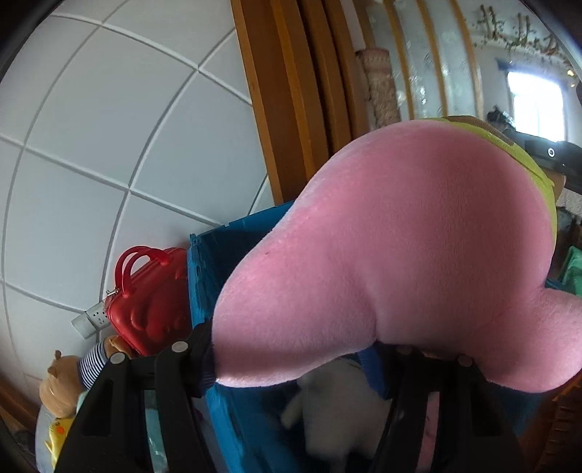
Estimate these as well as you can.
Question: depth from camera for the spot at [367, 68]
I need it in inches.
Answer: Roughly 30.1 in from the viewpoint.

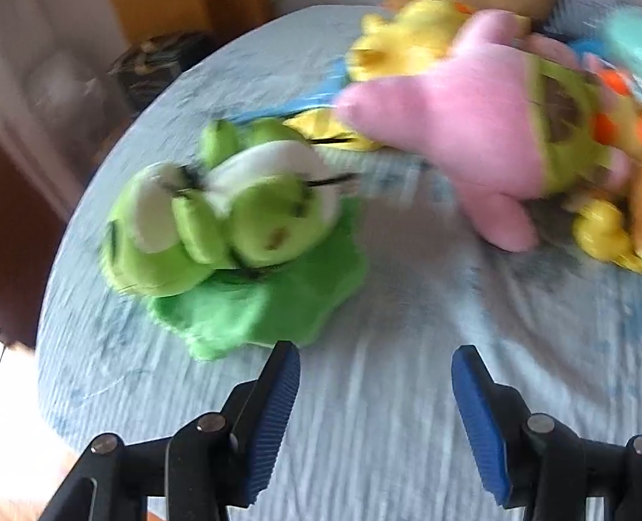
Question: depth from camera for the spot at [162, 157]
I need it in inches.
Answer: Roughly 18.4 in from the viewpoint.

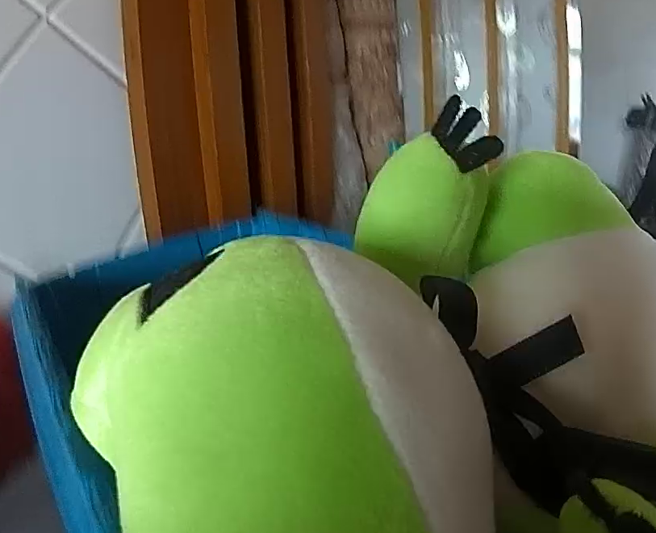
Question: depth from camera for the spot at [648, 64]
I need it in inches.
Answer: Roughly 119.8 in from the viewpoint.

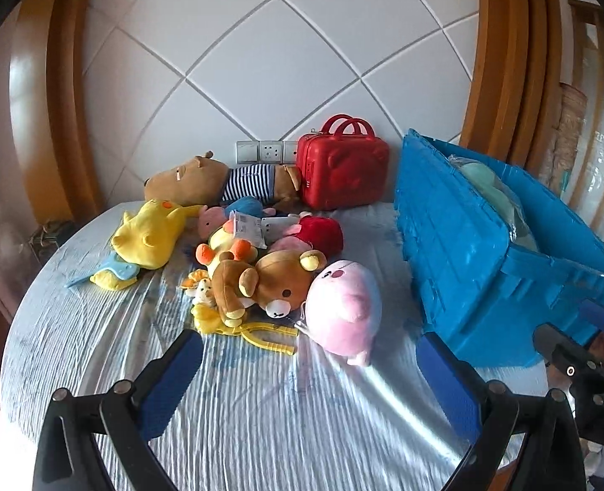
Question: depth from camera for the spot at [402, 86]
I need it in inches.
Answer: Roughly 29.5 in from the viewpoint.

